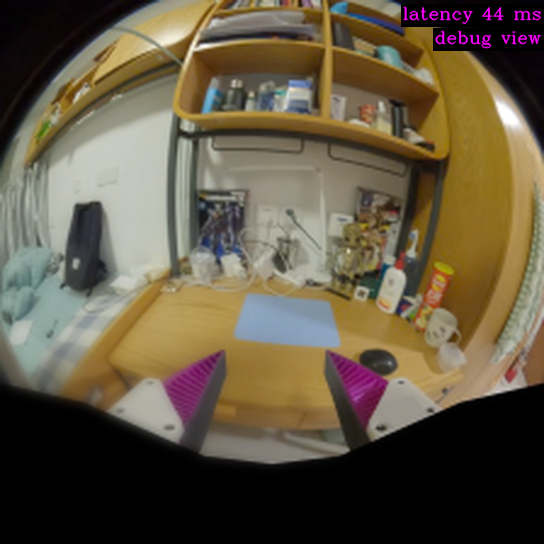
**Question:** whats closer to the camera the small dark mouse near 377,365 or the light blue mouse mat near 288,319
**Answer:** It looks like the small dark mouse is nearer.

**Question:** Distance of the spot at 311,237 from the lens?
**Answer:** 846 mm or so.

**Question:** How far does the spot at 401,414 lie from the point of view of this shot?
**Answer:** I'd estimate 63 mm.

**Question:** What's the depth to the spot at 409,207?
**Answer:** Looks like 706 mm.

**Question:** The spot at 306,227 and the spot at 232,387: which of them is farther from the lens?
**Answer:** It would be the spot at 306,227.

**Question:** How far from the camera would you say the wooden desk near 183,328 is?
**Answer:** About 505 mm.

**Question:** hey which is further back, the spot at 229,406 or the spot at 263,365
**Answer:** The spot at 263,365, I'd say.

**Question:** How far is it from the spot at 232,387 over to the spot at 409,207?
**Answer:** Close to 870 mm.

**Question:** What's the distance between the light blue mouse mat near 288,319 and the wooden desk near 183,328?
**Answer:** Best guess: 283 mm.

